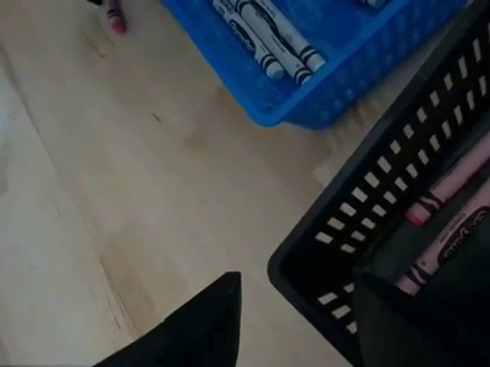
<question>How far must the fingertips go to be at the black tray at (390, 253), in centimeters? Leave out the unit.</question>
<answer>7.6</answer>
